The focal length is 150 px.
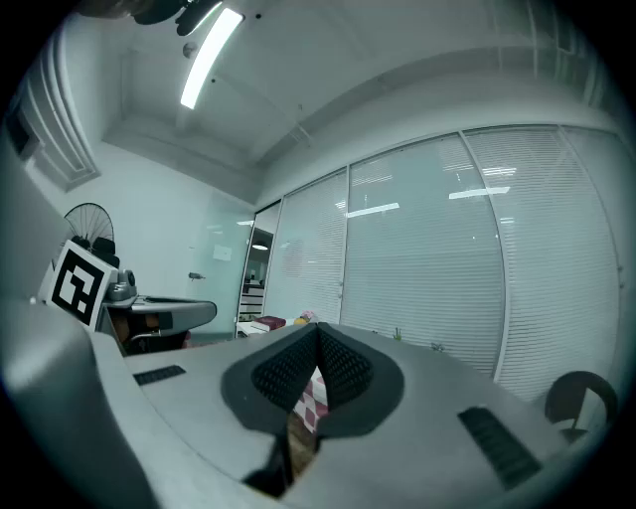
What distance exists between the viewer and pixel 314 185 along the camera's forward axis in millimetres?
1727

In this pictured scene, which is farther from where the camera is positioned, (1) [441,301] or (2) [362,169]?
(2) [362,169]

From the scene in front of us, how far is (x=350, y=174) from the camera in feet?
4.569

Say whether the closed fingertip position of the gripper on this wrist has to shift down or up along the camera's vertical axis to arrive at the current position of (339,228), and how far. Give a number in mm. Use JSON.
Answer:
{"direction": "up", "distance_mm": 262}

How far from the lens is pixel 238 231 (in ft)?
7.879

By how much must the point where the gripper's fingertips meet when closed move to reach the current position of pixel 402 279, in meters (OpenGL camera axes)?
(0.559, -0.134, -0.786)

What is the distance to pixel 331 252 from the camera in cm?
133.6

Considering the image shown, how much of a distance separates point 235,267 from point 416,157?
2.766m

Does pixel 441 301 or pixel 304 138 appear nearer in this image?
pixel 441 301

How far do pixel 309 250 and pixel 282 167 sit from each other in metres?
1.780

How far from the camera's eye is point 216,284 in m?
2.041

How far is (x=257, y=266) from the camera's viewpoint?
2670 mm

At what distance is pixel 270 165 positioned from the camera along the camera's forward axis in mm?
2801

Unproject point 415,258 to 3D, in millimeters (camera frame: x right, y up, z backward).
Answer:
(630, -50, -867)

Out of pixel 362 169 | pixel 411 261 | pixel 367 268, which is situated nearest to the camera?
pixel 411 261

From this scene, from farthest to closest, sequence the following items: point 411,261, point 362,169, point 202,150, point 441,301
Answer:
point 202,150, point 362,169, point 411,261, point 441,301

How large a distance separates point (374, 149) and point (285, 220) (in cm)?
132.4

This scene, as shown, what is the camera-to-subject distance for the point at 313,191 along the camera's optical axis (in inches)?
67.37

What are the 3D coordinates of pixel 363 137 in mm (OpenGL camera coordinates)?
(491, 1237, -1370)

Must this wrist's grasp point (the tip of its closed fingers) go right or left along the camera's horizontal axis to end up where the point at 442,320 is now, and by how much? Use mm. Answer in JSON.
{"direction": "right", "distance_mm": 724}

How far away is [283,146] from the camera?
236.5 centimetres

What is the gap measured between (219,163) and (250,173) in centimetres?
64.8

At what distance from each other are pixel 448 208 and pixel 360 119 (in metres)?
1.544

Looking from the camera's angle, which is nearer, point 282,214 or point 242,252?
point 282,214

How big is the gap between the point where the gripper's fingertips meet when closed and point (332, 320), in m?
1.173

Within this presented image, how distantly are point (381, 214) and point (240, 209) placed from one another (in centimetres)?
237.2

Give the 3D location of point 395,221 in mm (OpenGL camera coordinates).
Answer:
(561, 219, -1015)
